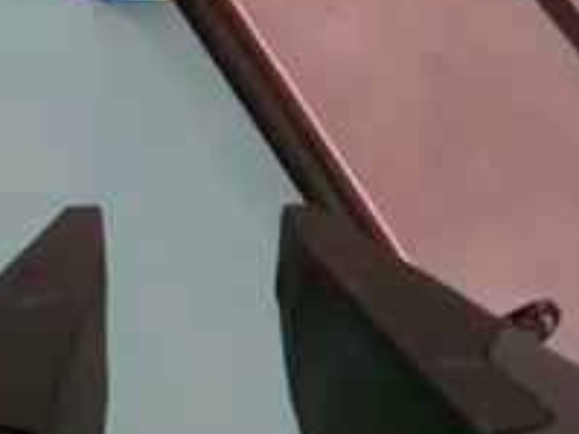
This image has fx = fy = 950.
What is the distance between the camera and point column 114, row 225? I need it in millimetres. It's roughly 461 millimetres from the lens.
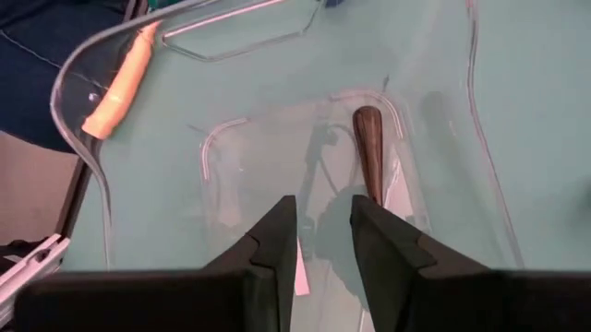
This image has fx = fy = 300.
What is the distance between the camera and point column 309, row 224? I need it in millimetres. It's roughly 205 millimetres from the lens.
